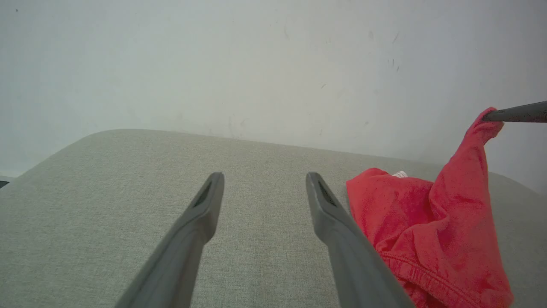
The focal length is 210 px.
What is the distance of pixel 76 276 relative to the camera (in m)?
0.178

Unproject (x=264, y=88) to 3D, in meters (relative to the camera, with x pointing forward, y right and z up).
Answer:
(0.554, -0.021, 0.199)

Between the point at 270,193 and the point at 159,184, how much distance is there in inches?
6.11

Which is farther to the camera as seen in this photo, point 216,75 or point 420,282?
point 216,75

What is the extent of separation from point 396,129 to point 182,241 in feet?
2.253

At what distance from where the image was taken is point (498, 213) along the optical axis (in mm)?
340

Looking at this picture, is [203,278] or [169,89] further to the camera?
[169,89]

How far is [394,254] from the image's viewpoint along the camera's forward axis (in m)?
0.194

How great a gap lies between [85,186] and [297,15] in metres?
0.522

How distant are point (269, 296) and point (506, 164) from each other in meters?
0.946

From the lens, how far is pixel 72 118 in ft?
1.923

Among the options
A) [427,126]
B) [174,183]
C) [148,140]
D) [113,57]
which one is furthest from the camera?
[427,126]

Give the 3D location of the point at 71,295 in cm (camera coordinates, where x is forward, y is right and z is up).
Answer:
(16.5, -17.0, -11.2)

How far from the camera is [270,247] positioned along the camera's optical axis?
22.7 cm

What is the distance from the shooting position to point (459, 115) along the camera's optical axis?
23.22 inches

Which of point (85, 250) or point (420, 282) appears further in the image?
point (85, 250)

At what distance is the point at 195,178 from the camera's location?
309 mm

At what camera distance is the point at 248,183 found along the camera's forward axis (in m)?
0.315

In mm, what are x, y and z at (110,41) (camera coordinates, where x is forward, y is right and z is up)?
(487, -394, 297)

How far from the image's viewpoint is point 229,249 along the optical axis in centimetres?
21.9

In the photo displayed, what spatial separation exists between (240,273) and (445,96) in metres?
0.693

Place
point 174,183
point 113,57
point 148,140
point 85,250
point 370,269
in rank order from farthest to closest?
1. point 113,57
2. point 148,140
3. point 174,183
4. point 85,250
5. point 370,269

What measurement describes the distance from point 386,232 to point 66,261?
320 mm
